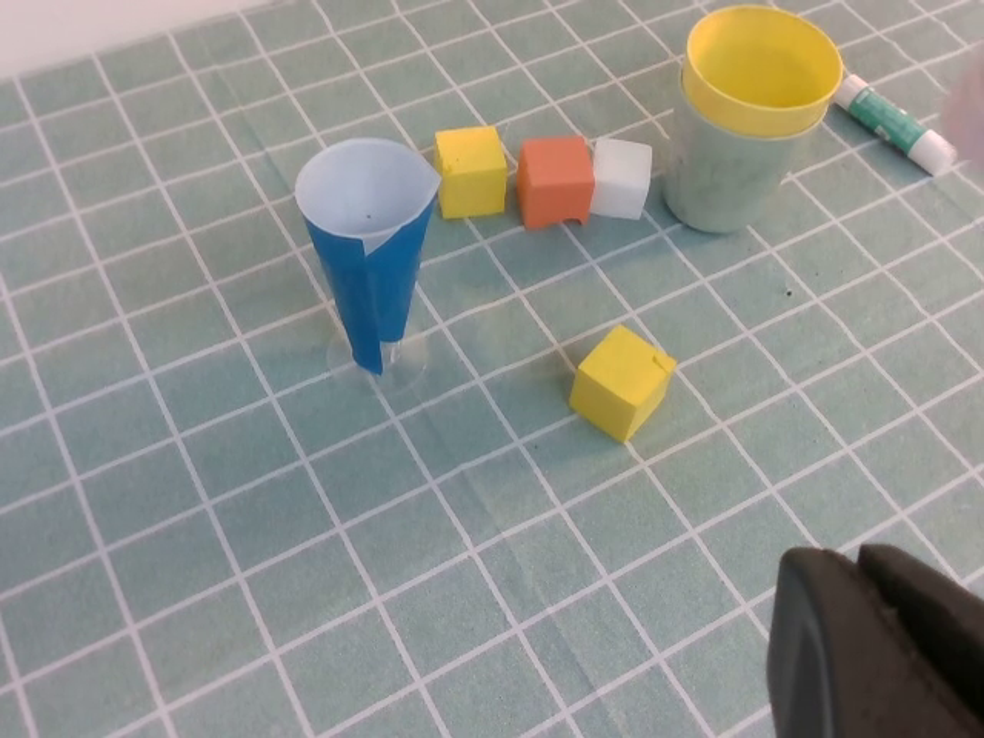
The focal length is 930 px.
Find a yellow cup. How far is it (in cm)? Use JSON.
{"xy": [763, 69], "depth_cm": 50.7}
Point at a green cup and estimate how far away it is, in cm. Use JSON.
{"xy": [723, 177], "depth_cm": 49.7}
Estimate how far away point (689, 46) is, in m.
0.47
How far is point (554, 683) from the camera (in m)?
0.40
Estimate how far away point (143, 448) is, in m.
0.45
